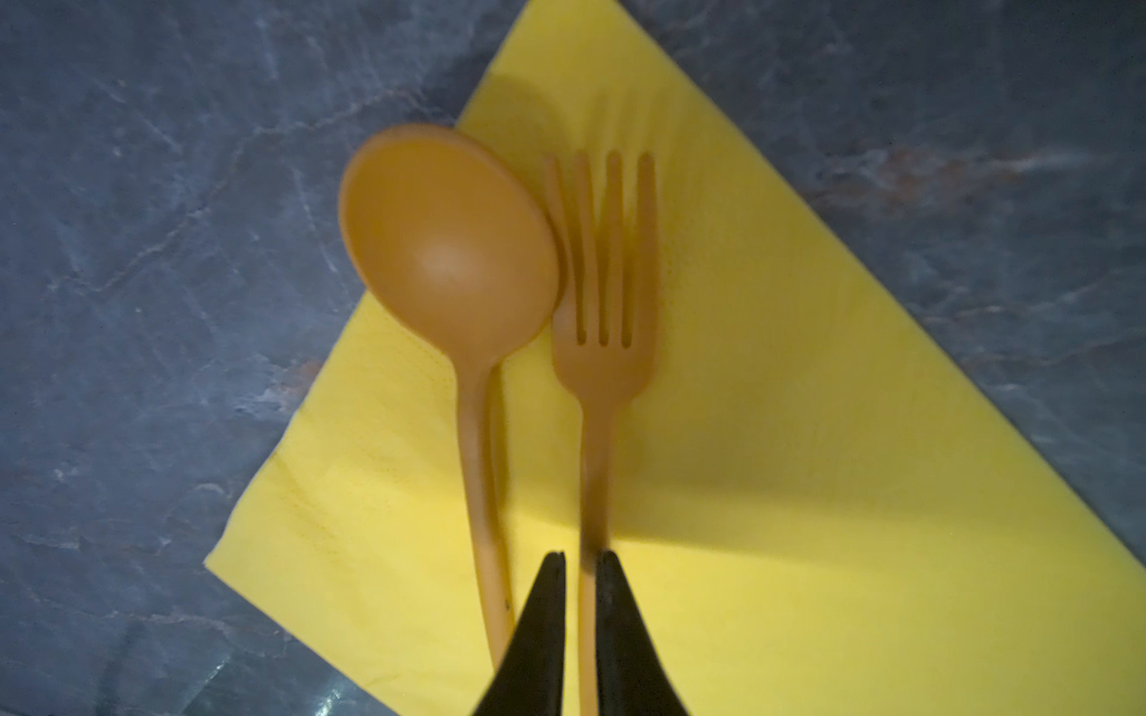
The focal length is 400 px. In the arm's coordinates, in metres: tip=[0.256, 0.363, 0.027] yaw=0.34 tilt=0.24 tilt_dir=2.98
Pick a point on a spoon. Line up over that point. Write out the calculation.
Spoon: at (449, 255)
Spot straight below the gripper: (584, 532)
Offset right in the picture ≈ -0.023 m
Offset up in the picture ≈ 0.069 m
Picture right, in the arm's axes = (cos(yaw), sin(yaw)) = (cos(0.34), sin(0.34)) = (0.943, 0.333)
Picture up, in the arm's axes = (-sin(yaw), cos(yaw)) = (-0.333, 0.943)
Move = offset right × picture right + offset up × picture up = -0.023 × (0.943, 0.333) + 0.069 × (-0.333, 0.943) = (-0.045, 0.057) m
Goal = tip + move = (0.256, 0.363) + (-0.045, 0.057) = (0.211, 0.420) m
Distance to move = √((-0.045)² + 0.057²) = 0.073 m
Lined up before moving (within 0.02 m)? 0.073 ≥ 0.02, so no
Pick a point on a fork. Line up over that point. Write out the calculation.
Fork: at (604, 347)
Spot straight below the gripper: (584, 532)
Offset right in the picture ≈ 0.004 m
Offset up in the picture ≈ 0.051 m
Picture right, in the arm's axes = (cos(yaw), sin(yaw)) = (cos(0.34), sin(0.34)) = (0.943, 0.333)
Picture up, in the arm's axes = (-sin(yaw), cos(yaw)) = (-0.333, 0.943)
Move = offset right × picture right + offset up × picture up = 0.004 × (0.943, 0.333) + 0.051 × (-0.333, 0.943) = (-0.013, 0.049) m
Goal = tip + move = (0.256, 0.363) + (-0.013, 0.049) = (0.243, 0.412) m
Distance to move = √((-0.013)² + 0.049²) = 0.051 m
Lined up before moving (within 0.02 m)? 0.051 ≥ 0.02, so no
